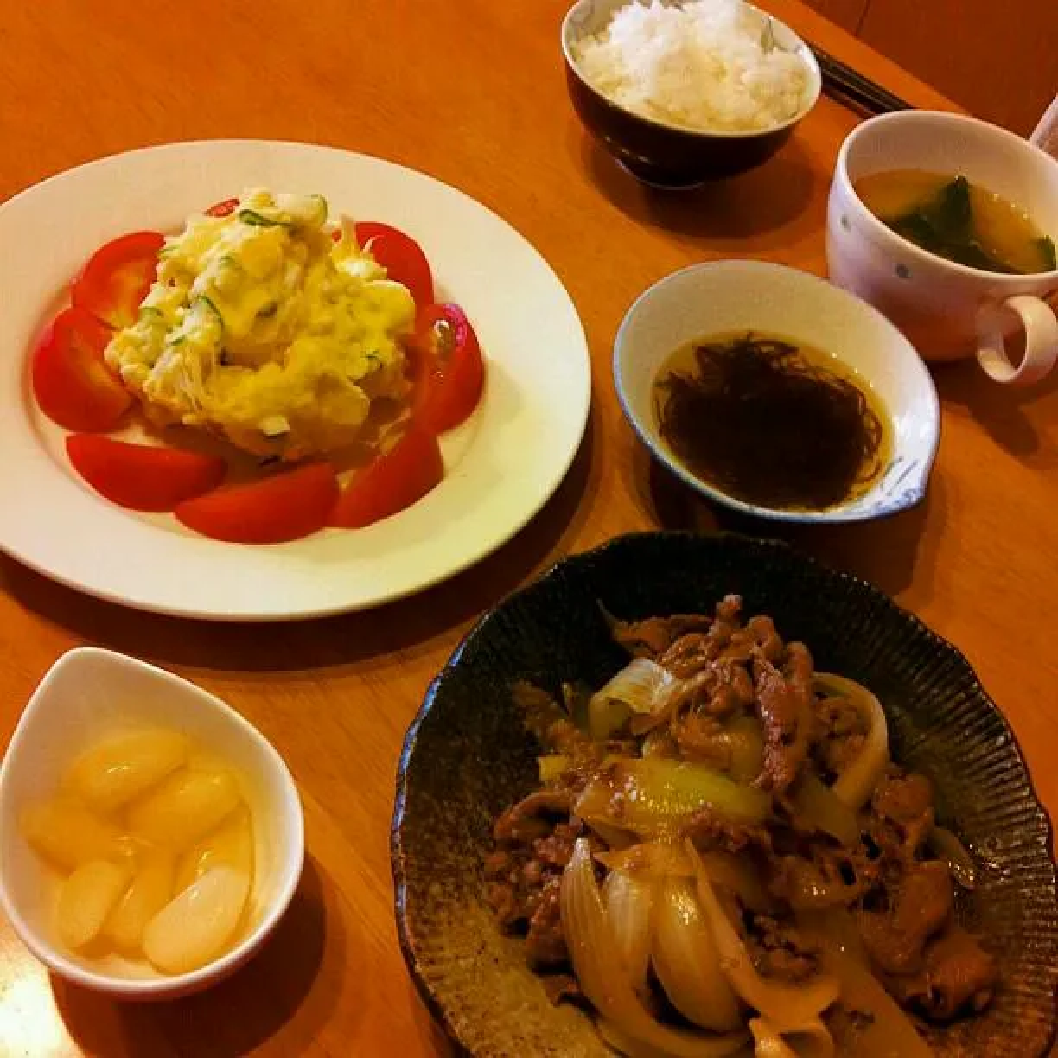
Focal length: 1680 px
What is the longest measurement of the cooked onion slice located at x=745, y=970?

67 millimeters.

What is the longest measurement of the red tomato wedge located at x=267, y=507?

59 millimeters.

Measure the width of the white small bowl located at x=797, y=324 from the image.

141 millimeters.

Set the gripper width for the bulgogi stir fry: how wide is it?

141 millimeters.

